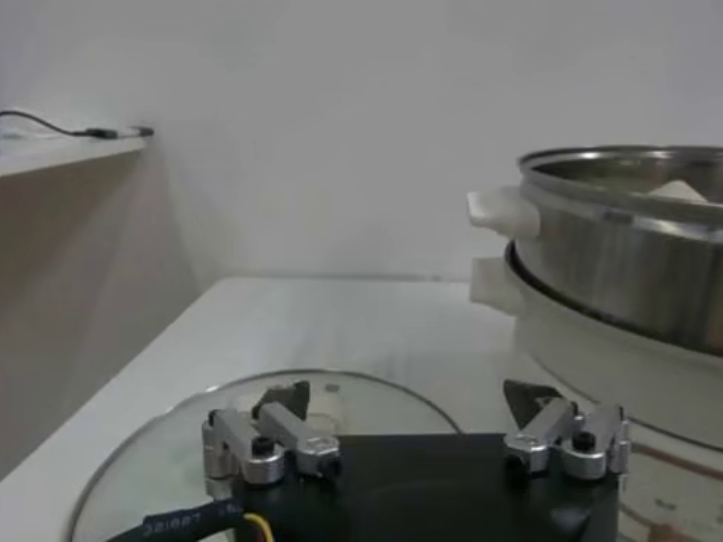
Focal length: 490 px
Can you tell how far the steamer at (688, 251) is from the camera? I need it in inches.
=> That's 8.7 inches.
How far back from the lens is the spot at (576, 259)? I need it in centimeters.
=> 27.5 centimeters, roughly.
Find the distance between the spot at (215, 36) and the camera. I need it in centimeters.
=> Looks like 64.9 centimeters.
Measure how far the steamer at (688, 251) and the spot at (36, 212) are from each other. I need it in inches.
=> It's about 33.7 inches.
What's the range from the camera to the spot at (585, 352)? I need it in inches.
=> I'd estimate 11.1 inches.
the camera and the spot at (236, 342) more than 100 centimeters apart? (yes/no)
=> no
